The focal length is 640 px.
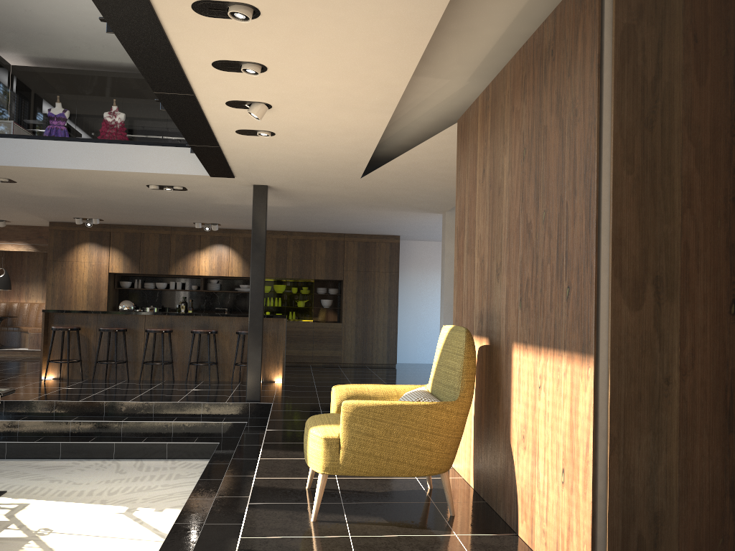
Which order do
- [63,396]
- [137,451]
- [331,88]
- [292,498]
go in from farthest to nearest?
[63,396], [137,451], [331,88], [292,498]

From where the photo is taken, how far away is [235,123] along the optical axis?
529 cm

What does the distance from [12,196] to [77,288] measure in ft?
10.6

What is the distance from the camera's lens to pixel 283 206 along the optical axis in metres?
9.70

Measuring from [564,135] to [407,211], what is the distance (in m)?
6.86

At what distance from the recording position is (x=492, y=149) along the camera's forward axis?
4.08 metres

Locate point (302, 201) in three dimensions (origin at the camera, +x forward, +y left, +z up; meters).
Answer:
(9.13, 0.93, 1.19)

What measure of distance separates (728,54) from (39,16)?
31.0 m

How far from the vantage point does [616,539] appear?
8.46ft

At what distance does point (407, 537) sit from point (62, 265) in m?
11.0

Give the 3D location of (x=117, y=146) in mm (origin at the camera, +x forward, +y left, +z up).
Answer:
(7371, 2897, 1593)

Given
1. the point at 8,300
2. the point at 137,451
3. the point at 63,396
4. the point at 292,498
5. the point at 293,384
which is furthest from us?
the point at 8,300

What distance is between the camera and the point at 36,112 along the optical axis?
29.4 m

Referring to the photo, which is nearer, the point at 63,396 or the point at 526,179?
the point at 526,179

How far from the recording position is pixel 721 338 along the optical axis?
2658 millimetres

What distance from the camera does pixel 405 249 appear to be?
13993mm

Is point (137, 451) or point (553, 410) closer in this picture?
point (553, 410)

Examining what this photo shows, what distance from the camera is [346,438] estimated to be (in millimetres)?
3541

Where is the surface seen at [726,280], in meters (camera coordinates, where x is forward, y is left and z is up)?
(2.67, -1.51, 0.01)

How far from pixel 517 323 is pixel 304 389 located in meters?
5.94

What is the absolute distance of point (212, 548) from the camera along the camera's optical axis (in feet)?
11.7

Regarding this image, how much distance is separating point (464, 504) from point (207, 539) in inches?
61.1

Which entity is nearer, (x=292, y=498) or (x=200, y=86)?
(x=292, y=498)
